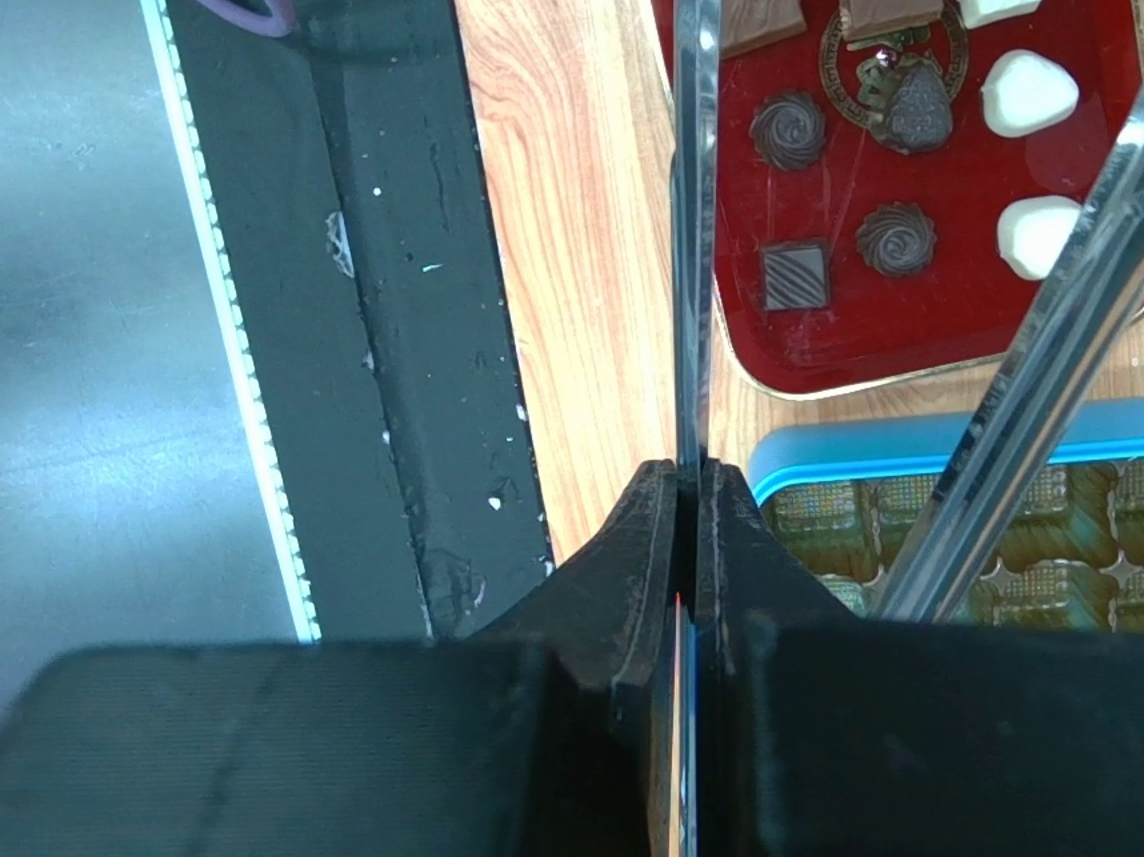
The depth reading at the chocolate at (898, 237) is 32 cm.
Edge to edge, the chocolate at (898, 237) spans 3 cm.
